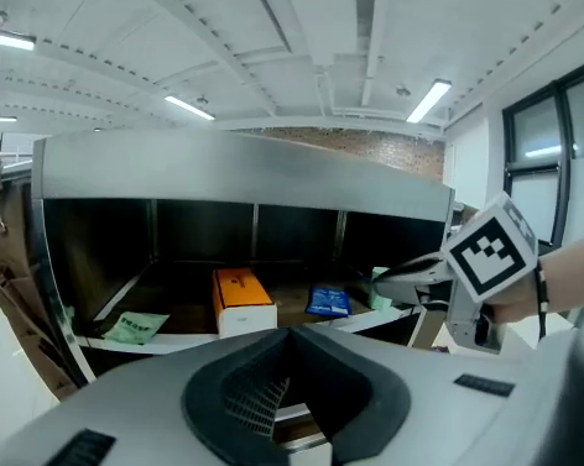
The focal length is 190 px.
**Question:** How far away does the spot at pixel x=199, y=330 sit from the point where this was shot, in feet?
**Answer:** 0.9 feet

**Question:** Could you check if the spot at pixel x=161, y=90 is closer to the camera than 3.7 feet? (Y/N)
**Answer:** N

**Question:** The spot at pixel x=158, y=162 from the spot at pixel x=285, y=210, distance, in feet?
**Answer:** 1.8 feet

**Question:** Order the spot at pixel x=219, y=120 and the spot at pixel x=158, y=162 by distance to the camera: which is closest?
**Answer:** The spot at pixel x=158, y=162

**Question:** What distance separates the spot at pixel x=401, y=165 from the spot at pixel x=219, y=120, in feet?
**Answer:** 13.3 feet

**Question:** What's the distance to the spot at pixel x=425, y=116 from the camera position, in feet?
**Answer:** 9.0 feet

